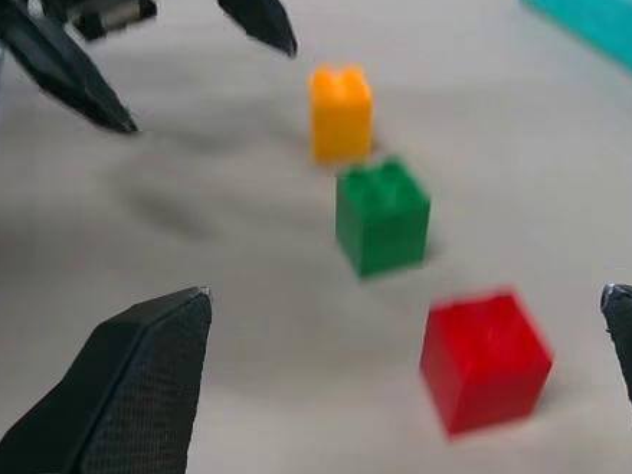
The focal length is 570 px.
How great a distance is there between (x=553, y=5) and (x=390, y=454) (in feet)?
1.302

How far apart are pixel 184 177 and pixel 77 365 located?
0.232 m

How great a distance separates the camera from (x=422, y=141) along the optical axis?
1.046ft

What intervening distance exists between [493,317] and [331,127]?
0.489 ft

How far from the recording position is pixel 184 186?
0.289 metres

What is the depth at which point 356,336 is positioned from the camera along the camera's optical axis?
22.0 centimetres

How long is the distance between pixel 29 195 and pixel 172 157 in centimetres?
7.0

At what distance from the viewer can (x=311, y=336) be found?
0.723 ft

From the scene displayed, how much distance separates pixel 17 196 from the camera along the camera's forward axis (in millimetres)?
285

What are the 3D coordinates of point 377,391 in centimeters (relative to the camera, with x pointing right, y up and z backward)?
(2.2, -5.5, -20.2)

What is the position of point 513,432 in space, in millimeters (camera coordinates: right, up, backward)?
(67, -67, -188)

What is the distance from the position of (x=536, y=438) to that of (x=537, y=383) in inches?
1.18

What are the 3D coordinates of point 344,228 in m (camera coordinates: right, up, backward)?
(0.012, 0.004, -0.239)

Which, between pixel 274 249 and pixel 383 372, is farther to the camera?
pixel 274 249

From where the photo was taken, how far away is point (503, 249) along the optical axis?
0.254 m

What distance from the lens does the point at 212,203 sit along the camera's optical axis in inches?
11.00

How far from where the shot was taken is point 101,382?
6.5cm

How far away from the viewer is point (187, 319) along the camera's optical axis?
87 millimetres

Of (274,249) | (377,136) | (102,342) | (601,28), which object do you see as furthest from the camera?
(601,28)

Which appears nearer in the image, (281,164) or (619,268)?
(619,268)

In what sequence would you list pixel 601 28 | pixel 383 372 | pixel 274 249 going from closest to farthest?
pixel 383 372 < pixel 274 249 < pixel 601 28

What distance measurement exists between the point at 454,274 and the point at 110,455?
0.200 m

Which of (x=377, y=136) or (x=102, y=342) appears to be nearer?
(x=102, y=342)
